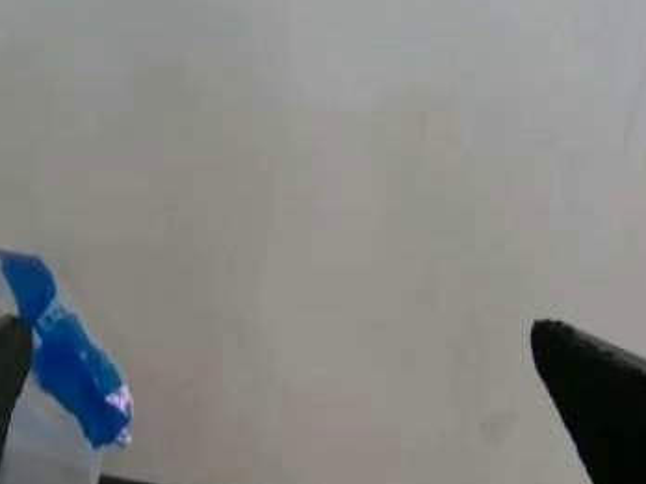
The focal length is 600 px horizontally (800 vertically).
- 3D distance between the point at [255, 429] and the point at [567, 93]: 0.355 m
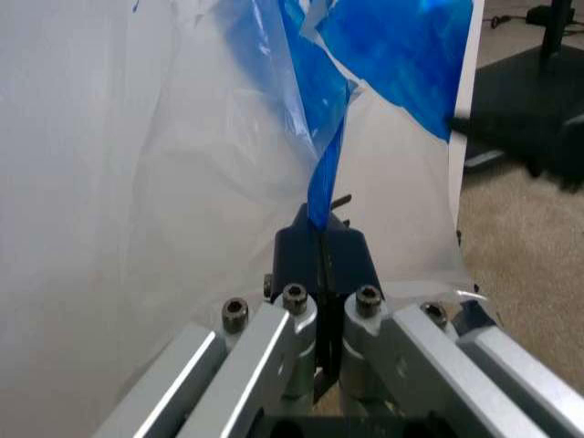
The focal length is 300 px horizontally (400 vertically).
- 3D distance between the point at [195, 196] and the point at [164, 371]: 0.269 m
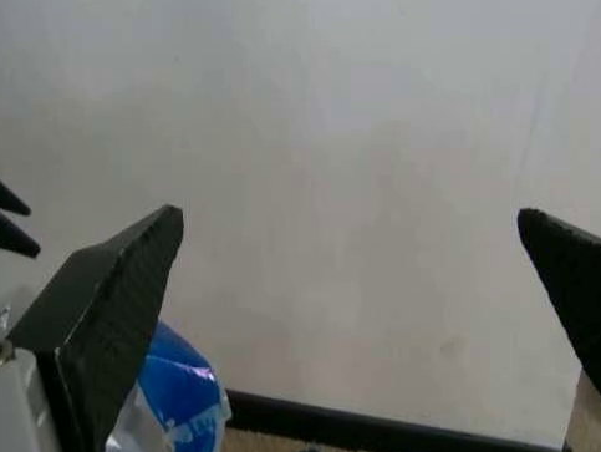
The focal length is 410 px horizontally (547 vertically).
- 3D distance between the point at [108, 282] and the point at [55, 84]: 0.594 m
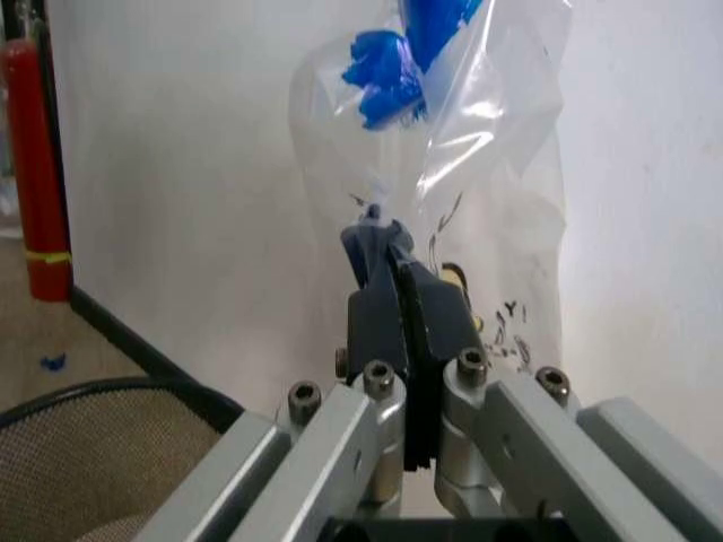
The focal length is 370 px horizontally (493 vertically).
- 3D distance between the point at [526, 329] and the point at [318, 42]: 0.339 m
